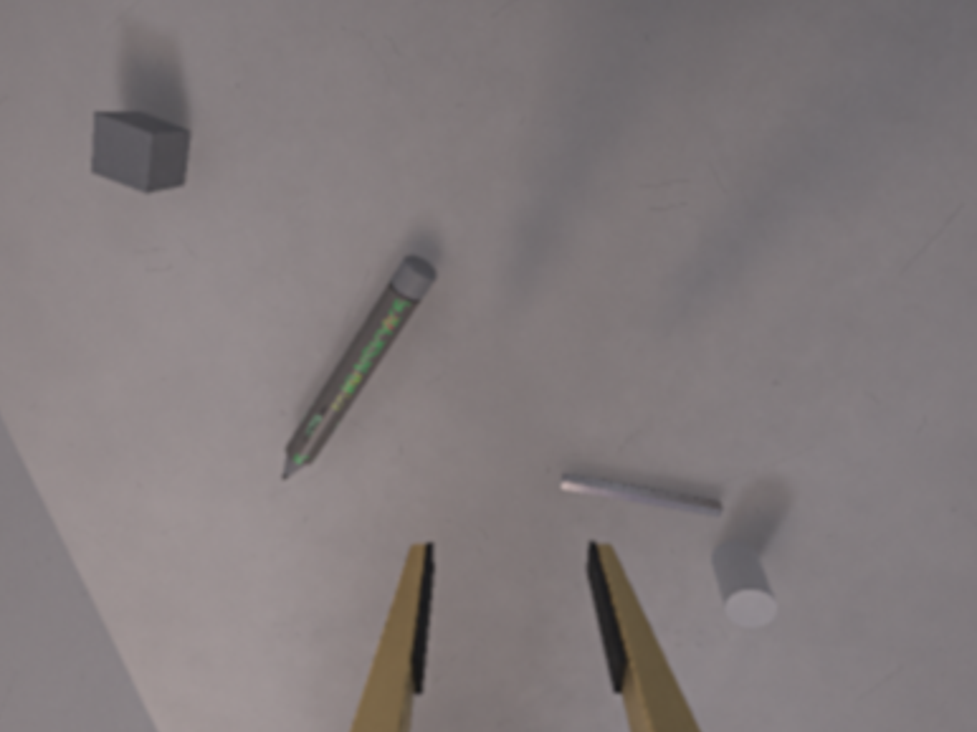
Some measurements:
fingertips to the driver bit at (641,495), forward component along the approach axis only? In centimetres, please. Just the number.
4.9

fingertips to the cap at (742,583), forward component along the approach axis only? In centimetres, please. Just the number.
2.9

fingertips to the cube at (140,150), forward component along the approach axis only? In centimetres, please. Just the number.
6.2

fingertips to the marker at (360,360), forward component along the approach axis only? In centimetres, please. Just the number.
5.8

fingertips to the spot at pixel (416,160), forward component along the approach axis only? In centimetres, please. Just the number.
6.8

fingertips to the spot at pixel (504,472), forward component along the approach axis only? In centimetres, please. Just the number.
6.2

